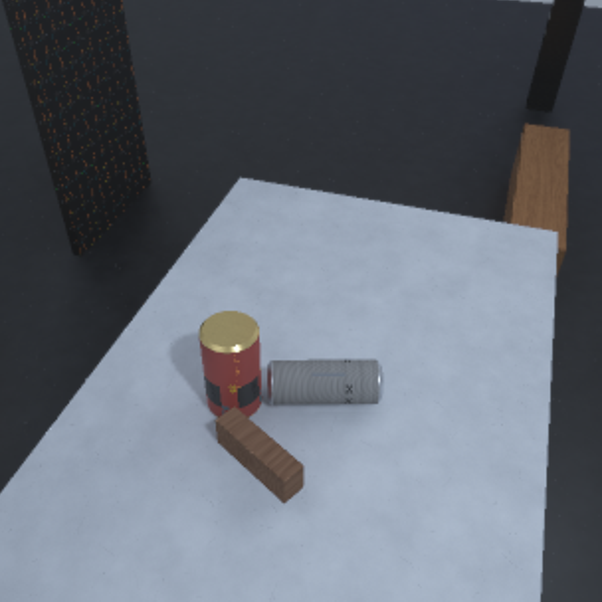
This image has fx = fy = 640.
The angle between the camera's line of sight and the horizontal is 40°.
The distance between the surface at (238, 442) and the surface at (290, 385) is 3.8 inches.
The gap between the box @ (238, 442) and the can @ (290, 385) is 1.8 inches.
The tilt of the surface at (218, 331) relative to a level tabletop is 0°.
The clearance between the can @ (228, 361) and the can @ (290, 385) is 0.3 inches.
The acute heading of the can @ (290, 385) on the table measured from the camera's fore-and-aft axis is 87°.
